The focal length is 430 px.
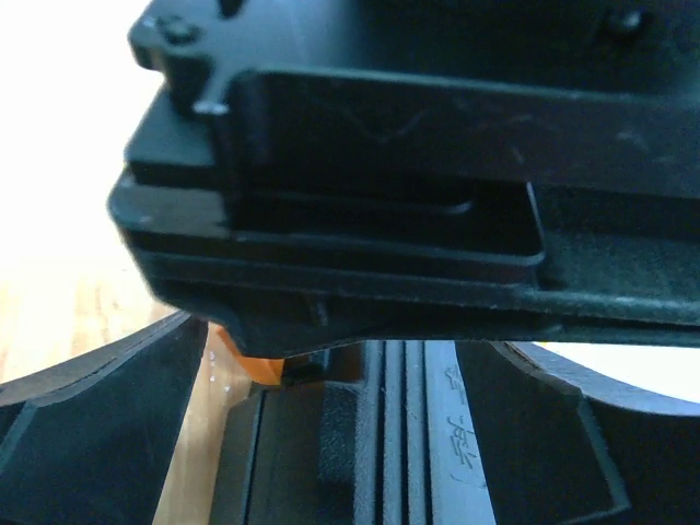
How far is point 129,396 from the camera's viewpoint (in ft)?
0.320

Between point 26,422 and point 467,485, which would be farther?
point 467,485

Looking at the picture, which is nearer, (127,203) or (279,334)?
(127,203)

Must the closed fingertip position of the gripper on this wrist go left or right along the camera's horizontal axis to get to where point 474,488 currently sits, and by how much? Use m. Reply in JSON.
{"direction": "right", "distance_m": 0.055}

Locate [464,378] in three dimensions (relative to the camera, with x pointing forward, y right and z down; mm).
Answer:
(138, 38, 39)

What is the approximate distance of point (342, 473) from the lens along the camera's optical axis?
120 mm

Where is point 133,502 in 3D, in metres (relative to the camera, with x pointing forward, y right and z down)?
(0.100, -0.051, 0.058)

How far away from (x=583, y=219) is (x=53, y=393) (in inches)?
3.52

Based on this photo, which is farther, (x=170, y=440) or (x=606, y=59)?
(x=170, y=440)

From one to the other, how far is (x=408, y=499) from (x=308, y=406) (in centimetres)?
4.4

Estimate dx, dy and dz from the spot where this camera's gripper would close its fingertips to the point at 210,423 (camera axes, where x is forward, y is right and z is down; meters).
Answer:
(0.017, -0.047, 0.045)

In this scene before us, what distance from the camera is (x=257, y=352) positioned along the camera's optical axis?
97mm

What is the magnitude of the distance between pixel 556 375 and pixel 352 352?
7.2cm

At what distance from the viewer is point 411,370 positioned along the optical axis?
0.528ft

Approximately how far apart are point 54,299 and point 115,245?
0.101 ft

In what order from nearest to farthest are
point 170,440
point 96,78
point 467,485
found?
point 170,440, point 467,485, point 96,78

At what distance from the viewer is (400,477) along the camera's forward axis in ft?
0.443

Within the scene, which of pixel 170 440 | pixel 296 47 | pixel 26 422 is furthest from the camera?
pixel 170 440

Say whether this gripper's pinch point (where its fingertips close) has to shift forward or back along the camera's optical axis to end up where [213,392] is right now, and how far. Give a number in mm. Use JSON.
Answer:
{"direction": "forward", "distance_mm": 24}

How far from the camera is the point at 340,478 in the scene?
0.119 m

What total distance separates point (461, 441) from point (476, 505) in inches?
0.89

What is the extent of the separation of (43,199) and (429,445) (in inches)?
6.52

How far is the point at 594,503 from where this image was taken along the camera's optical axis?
6.9 centimetres

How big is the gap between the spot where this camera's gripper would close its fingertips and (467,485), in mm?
84

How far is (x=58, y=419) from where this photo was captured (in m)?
0.074

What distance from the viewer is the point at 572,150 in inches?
1.54

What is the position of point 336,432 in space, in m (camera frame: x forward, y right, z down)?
(0.124, -0.003, 0.050)
